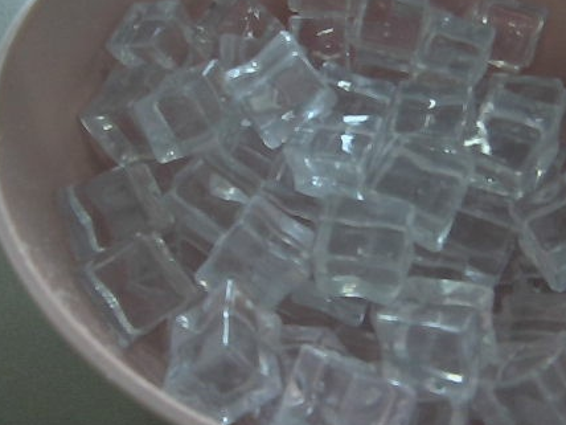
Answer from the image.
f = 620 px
> Need to know the nearer one: the point at [292, 424] or the ice at [361, 241].
point at [292, 424]
> The point at [556, 73] or the point at [415, 261]: which one is nearer the camera?
point at [415, 261]
> The point at [8, 302] — depth in m? Leave out the unit.
0.225
> Say whether the point at [17, 310] sits closer to the lens than the point at [265, 93] does. (Y/N)
N
> What depth does the camera see the point at [8, 5] at in m? Leave out the unit.
0.324
> If you measured straight from the ice at [361, 241] to the point at [8, 302] with a ruler, what would you get in m? Leave out the unit.
0.136
